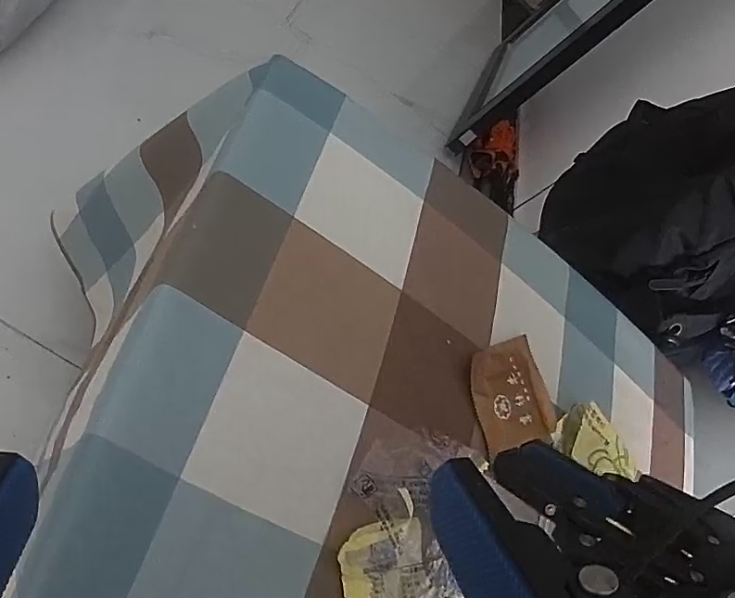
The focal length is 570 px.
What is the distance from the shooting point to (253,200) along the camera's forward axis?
0.241 metres

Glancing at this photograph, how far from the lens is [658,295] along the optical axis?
0.477 metres

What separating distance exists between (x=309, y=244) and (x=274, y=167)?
40mm

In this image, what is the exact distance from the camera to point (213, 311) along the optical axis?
0.691 feet

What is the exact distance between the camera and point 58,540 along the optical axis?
0.483ft

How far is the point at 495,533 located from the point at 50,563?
13.6cm

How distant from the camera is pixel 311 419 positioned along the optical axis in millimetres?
220

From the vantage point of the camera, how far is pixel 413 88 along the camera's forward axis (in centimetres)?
114.7

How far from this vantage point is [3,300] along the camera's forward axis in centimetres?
52.9

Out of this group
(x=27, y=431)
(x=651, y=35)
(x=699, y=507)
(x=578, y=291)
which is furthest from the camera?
(x=651, y=35)

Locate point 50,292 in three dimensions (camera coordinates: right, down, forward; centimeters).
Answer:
(-35.0, -0.9, 56.6)

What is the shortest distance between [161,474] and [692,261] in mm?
480

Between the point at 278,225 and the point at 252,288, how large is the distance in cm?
3.5

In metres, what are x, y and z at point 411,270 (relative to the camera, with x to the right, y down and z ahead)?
(0.022, -0.014, 0.284)

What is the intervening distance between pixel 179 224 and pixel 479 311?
0.165 metres

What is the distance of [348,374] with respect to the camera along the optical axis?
0.783ft

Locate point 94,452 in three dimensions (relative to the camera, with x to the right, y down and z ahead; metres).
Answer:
(-0.087, 0.051, 0.165)

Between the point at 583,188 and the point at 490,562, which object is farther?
the point at 583,188

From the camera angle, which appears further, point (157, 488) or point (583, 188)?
point (583, 188)

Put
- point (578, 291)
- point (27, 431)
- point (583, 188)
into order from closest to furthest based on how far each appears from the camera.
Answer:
point (578, 291), point (27, 431), point (583, 188)

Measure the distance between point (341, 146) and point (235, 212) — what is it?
0.081 meters

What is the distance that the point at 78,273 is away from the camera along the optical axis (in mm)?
488

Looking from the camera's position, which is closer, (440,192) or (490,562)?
(490,562)
